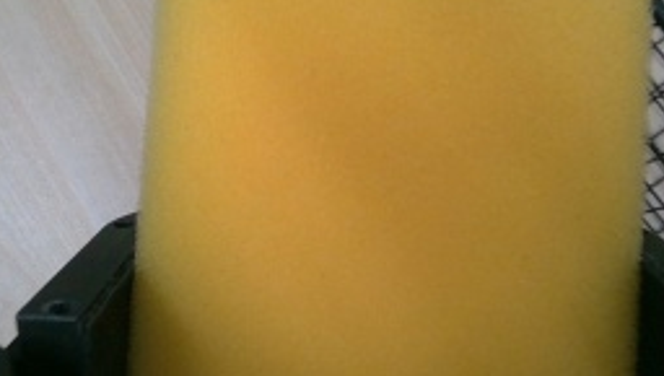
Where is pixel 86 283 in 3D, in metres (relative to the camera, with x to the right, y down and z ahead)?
(-0.031, 0.012, 0.070)

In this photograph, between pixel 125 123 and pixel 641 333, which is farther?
pixel 125 123

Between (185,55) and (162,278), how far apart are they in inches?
1.12

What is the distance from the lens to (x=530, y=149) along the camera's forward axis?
7.1cm

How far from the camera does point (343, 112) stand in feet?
0.230

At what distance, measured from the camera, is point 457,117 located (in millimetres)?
71

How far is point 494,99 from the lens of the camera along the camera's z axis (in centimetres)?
7.1

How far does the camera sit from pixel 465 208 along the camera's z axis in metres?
0.071

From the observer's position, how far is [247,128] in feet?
0.229

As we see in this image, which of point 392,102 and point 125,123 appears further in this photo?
point 125,123

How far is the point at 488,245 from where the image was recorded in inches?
2.82

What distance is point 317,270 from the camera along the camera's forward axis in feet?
0.232

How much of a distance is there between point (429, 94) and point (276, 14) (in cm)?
2.1

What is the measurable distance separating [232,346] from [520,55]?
5.1 centimetres

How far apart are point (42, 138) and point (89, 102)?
0.020 meters

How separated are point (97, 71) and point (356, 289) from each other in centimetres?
16.2

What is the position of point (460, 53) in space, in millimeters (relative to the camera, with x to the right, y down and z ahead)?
(16, -17, 70)

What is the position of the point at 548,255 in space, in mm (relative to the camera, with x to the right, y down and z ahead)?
(27, 9, 72)

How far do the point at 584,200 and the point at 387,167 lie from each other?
0.026 meters

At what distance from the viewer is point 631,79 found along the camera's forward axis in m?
0.072
